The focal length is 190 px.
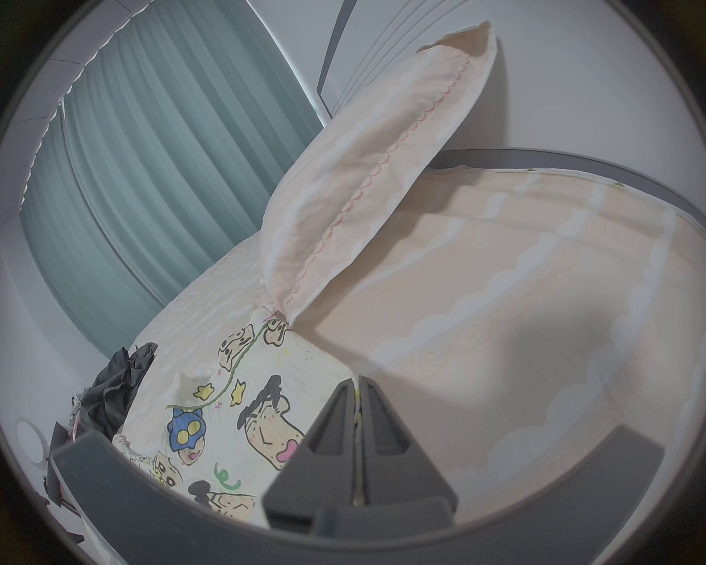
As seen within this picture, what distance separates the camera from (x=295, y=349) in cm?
11.8

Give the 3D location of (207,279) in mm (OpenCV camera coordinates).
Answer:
(-566, -13, 635)

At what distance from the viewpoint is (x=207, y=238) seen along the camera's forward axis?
1.079m

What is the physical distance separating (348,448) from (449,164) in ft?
1.295

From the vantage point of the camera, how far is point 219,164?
90.8 cm

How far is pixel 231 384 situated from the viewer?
12.4cm

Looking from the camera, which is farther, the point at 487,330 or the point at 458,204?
the point at 458,204

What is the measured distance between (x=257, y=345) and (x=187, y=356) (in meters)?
0.204

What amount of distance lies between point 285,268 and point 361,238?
0.245 ft

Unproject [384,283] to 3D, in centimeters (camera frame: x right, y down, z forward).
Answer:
(2.7, 0.1, 15.8)

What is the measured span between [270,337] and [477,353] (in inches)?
5.44

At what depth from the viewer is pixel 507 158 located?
0.602 feet

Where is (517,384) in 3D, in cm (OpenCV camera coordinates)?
(7.5, 4.6, 6.3)

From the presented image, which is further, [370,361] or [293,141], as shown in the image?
[293,141]

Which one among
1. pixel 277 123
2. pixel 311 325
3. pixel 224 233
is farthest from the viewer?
pixel 224 233

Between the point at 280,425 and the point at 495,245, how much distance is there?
0.614 ft

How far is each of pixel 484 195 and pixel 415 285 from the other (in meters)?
0.140

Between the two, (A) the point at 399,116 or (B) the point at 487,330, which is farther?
(A) the point at 399,116

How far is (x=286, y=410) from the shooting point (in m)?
0.089

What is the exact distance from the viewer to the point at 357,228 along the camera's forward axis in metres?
0.167

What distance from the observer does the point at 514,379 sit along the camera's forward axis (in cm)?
6.5

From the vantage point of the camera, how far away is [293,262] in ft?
0.561

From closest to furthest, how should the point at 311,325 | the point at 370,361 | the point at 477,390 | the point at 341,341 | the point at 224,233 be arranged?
the point at 477,390 < the point at 370,361 < the point at 341,341 < the point at 311,325 < the point at 224,233
